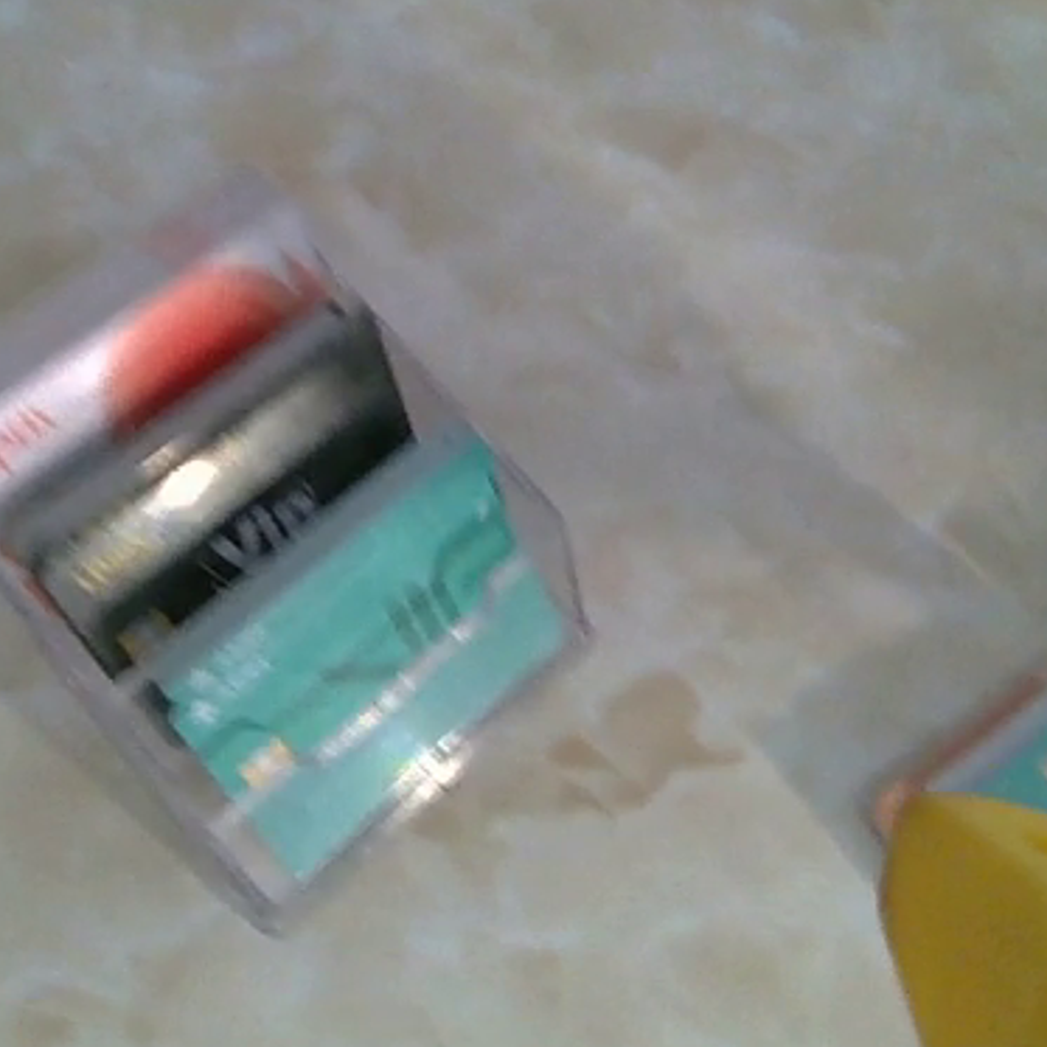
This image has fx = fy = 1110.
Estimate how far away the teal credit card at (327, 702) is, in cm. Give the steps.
Actual size: about 8.3 cm
Edge pixels: (225, 793), (515, 537)
Size in pixels = sqrt((515 - 225)^2 + (793 - 537)^2) = 387 px
Distance from the camera = focal length * actual size / size in pixels = 1110 * 8.3 / 387 = 23.8 cm
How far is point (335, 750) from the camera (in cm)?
24.1
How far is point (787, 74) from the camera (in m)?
0.373
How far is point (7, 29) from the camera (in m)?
0.385
